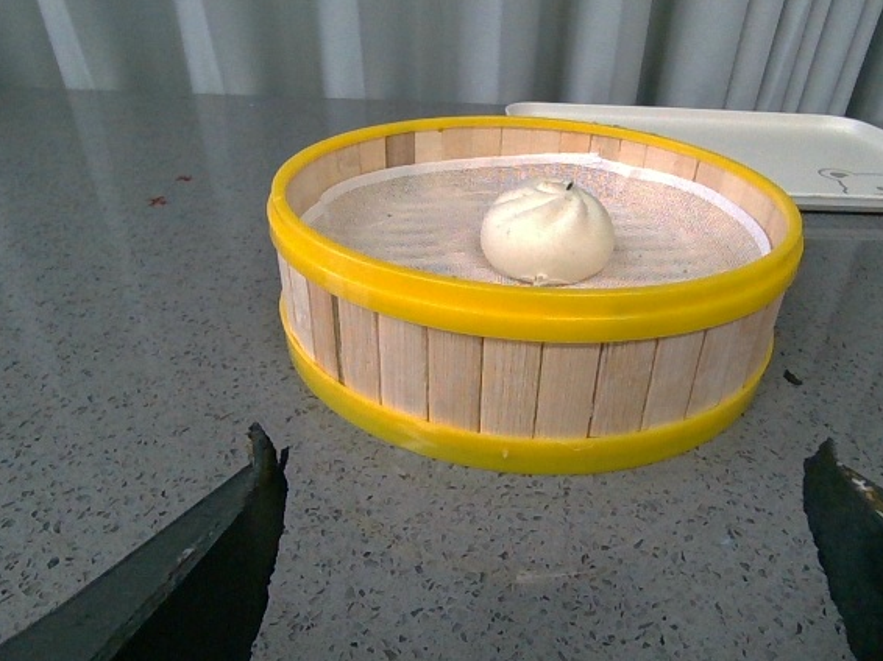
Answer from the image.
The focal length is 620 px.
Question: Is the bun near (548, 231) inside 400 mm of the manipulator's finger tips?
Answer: yes

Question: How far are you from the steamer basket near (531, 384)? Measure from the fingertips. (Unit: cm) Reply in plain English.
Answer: The distance separating the steamer basket near (531, 384) from the fingertips is 8.8 cm.

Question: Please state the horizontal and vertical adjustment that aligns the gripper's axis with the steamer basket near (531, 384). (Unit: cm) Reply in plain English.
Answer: The sideways and vertical offset from the gripper's axis to the steamer basket near (531, 384) is 0.6 cm to the right and 3.5 cm down.

